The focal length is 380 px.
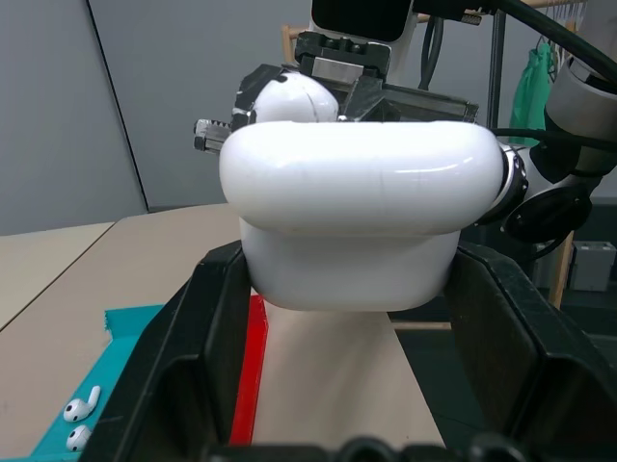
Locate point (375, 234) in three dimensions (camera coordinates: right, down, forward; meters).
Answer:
(0.012, 0.000, 0.072)

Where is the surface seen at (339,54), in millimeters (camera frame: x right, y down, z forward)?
(12, -71, 150)

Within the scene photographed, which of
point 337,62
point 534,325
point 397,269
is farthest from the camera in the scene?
point 337,62

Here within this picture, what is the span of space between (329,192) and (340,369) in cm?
25.0

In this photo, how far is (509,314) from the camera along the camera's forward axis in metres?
0.07

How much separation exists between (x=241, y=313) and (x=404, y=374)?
0.742 ft

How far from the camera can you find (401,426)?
0.24m

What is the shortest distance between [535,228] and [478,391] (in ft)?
0.95

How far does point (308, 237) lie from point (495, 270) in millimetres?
38

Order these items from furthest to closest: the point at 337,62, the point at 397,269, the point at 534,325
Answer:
the point at 337,62 > the point at 397,269 > the point at 534,325

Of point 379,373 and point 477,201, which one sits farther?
point 379,373

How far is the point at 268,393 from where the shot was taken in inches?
10.86

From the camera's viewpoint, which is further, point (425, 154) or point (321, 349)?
point (321, 349)

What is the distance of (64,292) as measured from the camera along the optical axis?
0.48 meters

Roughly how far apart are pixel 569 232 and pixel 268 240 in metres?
0.32

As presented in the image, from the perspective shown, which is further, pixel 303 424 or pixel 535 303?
pixel 303 424

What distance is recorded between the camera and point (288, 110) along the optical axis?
0.09 meters

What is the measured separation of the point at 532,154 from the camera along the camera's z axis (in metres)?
0.31

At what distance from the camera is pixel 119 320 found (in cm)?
34.6

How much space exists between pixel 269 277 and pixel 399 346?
0.24m

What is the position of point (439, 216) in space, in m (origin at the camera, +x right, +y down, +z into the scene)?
(0.023, -0.003, 0.067)

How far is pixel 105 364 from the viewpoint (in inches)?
12.75

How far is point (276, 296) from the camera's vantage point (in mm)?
90
